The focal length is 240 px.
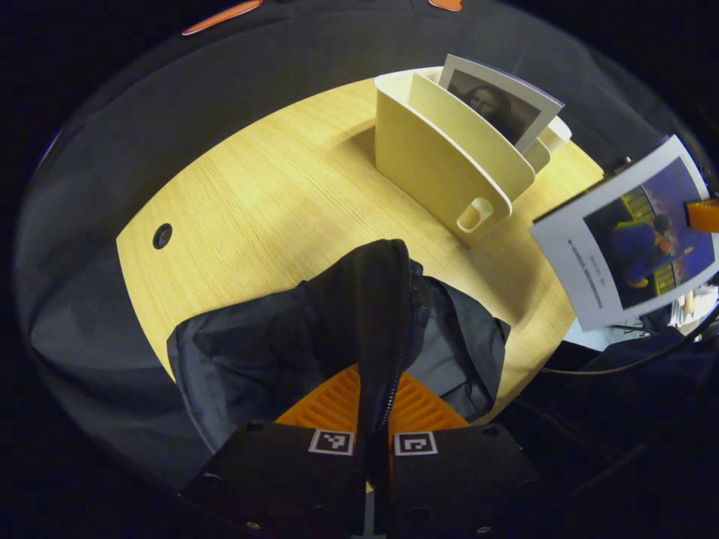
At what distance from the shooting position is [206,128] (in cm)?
34.2

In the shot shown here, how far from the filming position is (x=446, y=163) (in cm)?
24.6

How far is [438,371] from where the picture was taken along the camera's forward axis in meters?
0.276

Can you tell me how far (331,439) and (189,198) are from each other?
1.747 ft

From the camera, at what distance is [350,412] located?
0.089 meters

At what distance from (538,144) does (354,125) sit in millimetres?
364

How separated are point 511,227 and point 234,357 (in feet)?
1.668

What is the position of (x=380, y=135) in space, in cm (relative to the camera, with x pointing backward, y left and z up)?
(-30.1, -2.8, 22.5)

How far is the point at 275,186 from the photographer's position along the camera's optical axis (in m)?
0.390

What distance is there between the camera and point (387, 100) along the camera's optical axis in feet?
0.728

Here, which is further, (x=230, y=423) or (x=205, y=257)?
(x=205, y=257)

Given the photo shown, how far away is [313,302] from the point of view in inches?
11.51

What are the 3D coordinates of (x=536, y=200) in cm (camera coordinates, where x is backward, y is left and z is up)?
(-39.0, -37.5, 17.2)

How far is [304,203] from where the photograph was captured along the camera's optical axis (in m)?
0.380

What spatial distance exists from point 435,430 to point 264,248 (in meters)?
0.361

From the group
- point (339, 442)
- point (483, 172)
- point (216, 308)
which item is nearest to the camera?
point (339, 442)

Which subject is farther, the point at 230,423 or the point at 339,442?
the point at 230,423

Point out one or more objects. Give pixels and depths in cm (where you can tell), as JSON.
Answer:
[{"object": "cream bookshelf", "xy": [448, 165], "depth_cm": 24.7}, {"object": "blue-covered book", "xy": [631, 239]}, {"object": "dark schoolbag", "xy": [269, 352], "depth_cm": 27.5}, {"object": "wooden table", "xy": [253, 202], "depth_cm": 38.3}]
